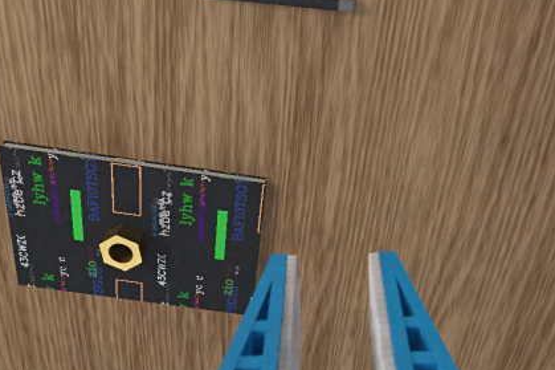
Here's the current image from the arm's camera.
Relative to the jaws, the side-to-side position of the book at (149, 198) is 14.3cm to the left.
Aligning the TCP with the nut at (121, 253) requires a shift to the left.
The distance from the camera to the nut at (121, 253) is 47.4cm.
Judging by the wrist camera, the tool tip reaches alignment with the surface at (307, 329) by moving down.
The Euclidean distance from the gripper fingertips to the surface at (176, 36) is 32.0cm.
The lateral shift required before the jaws line up with the surface at (307, 329) is 1.6cm to the left.
The book at (149, 198) lies ahead of the gripper tips, along the gripper axis, by 29.6cm.
